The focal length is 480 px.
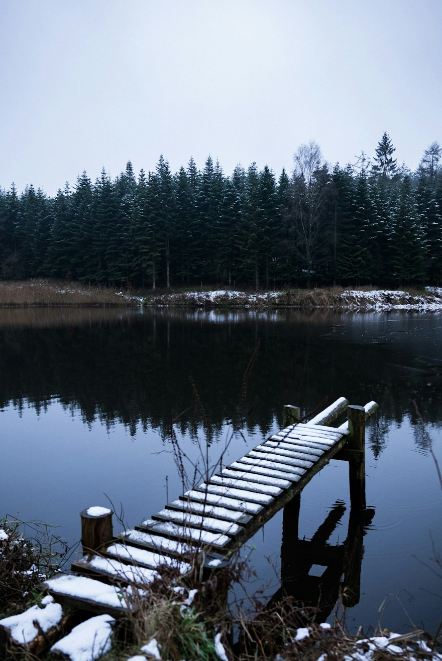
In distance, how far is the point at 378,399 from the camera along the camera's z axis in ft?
35.8

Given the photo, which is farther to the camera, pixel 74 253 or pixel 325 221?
pixel 74 253

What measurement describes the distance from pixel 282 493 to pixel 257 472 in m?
0.60

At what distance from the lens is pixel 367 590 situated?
171 inches

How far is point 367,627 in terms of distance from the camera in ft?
12.6

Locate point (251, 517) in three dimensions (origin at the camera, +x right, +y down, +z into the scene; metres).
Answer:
(0.24, 1.46, 3.76)

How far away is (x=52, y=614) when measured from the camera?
262cm

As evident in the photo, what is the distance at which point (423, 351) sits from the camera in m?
17.9

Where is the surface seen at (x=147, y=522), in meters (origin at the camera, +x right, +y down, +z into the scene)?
(-0.57, 1.48, 3.71)

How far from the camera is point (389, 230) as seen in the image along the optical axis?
148 feet

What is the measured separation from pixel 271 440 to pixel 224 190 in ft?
150

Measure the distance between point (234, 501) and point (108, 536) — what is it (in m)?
1.19

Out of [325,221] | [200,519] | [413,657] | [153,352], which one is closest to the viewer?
[413,657]

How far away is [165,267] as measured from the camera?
170 ft

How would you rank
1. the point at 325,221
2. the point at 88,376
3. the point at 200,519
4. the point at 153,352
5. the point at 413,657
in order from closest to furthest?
the point at 413,657
the point at 200,519
the point at 88,376
the point at 153,352
the point at 325,221

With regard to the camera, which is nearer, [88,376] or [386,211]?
[88,376]

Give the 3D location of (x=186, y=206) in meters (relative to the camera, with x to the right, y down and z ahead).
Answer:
(-3.66, -13.05, 50.72)

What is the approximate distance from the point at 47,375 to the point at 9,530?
10084 mm

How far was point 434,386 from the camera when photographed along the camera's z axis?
12186 millimetres

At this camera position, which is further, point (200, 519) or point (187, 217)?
point (187, 217)

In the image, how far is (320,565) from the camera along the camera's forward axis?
480 centimetres

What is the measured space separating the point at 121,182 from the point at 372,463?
2346 inches

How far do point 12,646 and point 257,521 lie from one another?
2.00m
